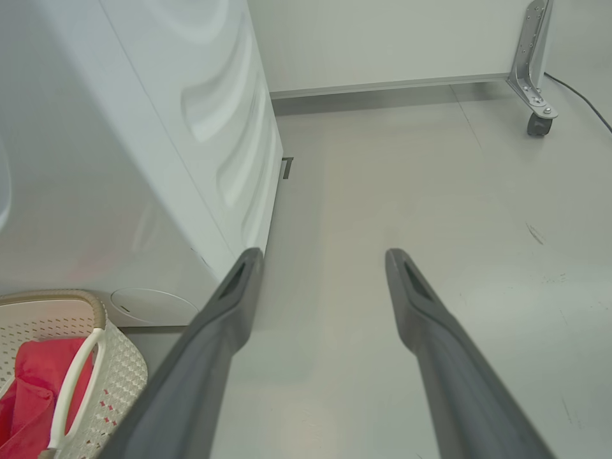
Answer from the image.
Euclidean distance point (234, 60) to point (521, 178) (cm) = 55.4
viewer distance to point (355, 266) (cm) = 51.3
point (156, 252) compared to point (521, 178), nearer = point (156, 252)
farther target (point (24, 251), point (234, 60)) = point (234, 60)
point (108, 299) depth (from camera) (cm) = 38.4
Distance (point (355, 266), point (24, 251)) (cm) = 42.2
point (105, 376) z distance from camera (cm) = 31.3
